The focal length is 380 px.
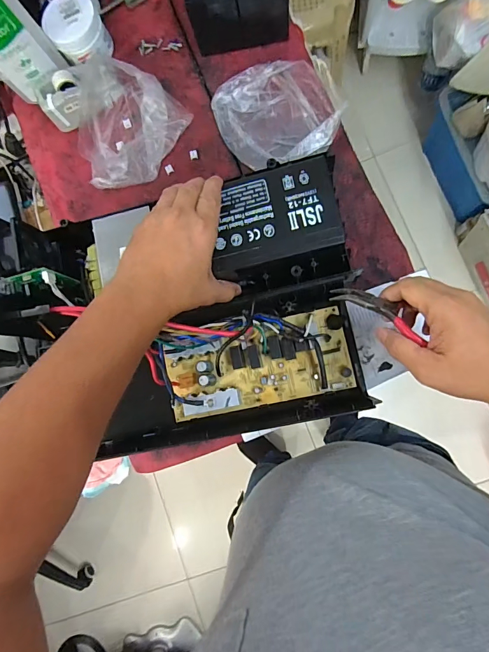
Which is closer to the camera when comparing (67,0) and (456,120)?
(67,0)

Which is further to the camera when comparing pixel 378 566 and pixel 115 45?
pixel 115 45

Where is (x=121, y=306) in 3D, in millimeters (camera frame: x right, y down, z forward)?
(-99, -16, 306)

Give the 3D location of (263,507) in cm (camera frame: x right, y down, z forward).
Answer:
(1.9, 18.1, 37.7)

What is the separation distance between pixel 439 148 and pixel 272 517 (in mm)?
1375

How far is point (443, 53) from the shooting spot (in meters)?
1.068

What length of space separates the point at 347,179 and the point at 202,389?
33.4 cm

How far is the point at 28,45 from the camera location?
19.44 inches

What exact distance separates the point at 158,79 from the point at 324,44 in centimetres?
77.9

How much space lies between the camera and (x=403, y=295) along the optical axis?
1.114 feet

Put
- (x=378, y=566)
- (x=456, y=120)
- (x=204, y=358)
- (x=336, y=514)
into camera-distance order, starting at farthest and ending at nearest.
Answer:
(x=456, y=120) → (x=204, y=358) → (x=336, y=514) → (x=378, y=566)

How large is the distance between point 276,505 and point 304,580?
0.313 feet

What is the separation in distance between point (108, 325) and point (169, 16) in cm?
52.6

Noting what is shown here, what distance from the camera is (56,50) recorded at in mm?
527

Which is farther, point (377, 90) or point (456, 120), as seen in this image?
point (377, 90)

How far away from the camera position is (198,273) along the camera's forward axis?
0.344 m

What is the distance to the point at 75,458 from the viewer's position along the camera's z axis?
264 mm

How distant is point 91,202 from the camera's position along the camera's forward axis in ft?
1.803

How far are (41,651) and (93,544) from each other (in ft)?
4.552

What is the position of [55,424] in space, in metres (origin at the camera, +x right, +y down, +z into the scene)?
(-0.128, 0.067, 0.256)

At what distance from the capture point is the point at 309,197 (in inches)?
14.63

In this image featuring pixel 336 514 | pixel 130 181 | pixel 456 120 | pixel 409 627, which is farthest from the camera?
pixel 456 120

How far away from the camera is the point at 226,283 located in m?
0.392
